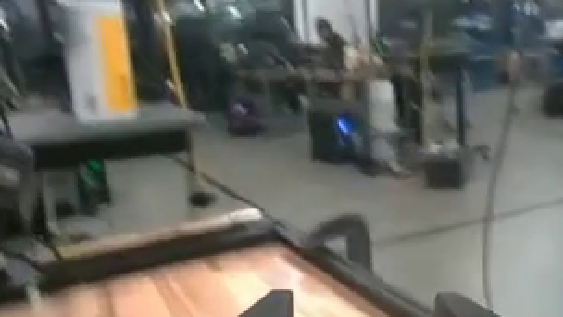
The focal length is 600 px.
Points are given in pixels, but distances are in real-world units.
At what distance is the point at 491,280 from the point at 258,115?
11.593ft

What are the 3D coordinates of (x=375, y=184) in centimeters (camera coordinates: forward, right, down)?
(417.0, 66.1, 18.6)

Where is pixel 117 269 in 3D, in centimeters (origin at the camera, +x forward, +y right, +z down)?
(75.2, -20.3, 13.9)

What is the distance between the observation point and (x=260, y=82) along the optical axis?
560.7cm

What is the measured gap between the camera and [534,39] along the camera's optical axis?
15.902 feet

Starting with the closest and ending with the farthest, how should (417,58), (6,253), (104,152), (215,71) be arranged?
(6,253)
(104,152)
(417,58)
(215,71)

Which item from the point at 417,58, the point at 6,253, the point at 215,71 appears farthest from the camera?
the point at 215,71

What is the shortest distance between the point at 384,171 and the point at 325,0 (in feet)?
5.713

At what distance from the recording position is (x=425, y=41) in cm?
447.1

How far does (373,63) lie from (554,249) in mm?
2435

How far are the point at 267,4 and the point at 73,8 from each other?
178.97 inches

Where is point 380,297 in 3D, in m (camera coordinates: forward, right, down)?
(0.577, 0.098, 0.137)

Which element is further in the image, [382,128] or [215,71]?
[215,71]

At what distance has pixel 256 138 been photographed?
5.838m

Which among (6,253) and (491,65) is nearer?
(6,253)

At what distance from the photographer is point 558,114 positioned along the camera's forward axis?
16.709ft

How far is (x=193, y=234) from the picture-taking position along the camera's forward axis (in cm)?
84.0

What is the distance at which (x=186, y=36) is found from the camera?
5.487m

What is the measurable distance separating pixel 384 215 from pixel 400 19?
5.881 feet

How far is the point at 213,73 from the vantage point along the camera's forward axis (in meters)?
5.586

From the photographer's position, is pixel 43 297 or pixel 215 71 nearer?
pixel 43 297

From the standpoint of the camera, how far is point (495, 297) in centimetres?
223.8

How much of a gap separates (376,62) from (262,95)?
129.2 cm
